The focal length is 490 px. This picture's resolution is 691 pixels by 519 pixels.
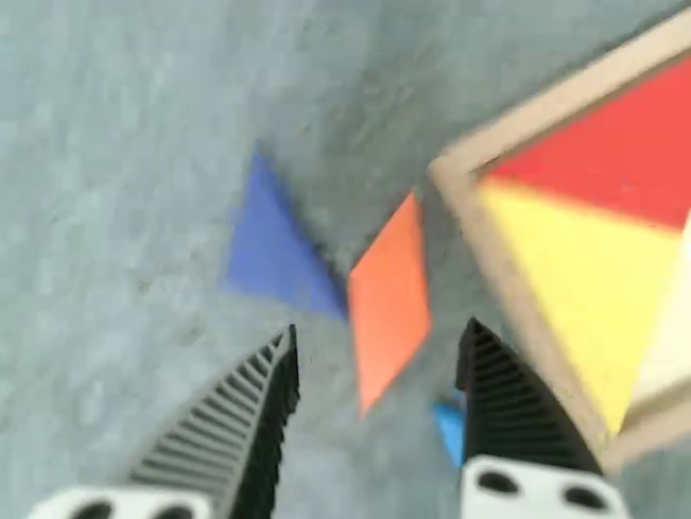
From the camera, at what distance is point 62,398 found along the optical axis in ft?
0.639

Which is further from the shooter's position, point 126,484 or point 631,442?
point 631,442

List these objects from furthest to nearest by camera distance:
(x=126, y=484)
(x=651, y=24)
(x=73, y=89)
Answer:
(x=73, y=89) > (x=651, y=24) > (x=126, y=484)

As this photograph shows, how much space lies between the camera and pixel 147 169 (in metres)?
0.183

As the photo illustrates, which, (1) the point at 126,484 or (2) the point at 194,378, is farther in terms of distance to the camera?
(2) the point at 194,378

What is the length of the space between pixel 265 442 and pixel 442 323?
0.099 meters

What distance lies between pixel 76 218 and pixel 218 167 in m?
0.060

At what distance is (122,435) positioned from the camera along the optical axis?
0.636 ft

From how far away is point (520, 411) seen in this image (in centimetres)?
9.2

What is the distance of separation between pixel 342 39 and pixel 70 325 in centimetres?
14.9

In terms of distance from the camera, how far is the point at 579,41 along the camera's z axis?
164 millimetres

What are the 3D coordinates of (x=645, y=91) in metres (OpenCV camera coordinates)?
(0.096, -0.055, 0.157)

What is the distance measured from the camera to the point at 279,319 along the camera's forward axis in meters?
0.184

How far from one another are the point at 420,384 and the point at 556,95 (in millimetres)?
109

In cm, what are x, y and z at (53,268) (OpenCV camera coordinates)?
(-11.3, 0.2, 19.0)

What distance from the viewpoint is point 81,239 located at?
188 millimetres

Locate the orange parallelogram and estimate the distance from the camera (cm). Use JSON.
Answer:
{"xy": [389, 303], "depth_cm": 17.2}

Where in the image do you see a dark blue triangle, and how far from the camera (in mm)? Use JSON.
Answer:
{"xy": [270, 254], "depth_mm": 174}

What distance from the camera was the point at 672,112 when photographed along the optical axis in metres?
0.156
